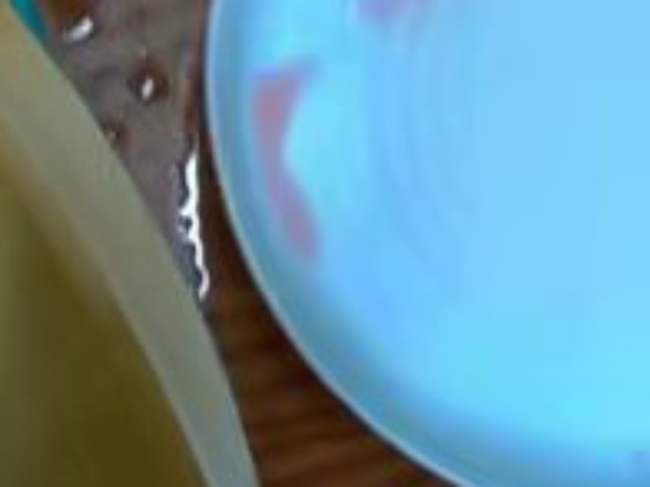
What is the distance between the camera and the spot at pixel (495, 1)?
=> 26.0 cm.
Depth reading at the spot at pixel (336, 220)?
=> 24.2 cm.
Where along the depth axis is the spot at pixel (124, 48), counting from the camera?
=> 24.3 cm.
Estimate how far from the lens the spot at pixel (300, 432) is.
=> 24.1 cm.
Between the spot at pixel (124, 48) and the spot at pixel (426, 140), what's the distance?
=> 7.2 cm.
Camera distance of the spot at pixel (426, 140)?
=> 25.1 cm.
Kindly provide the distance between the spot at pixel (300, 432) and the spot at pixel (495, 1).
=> 11.2 cm.
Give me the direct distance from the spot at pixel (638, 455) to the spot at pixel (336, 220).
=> 8.9 cm.
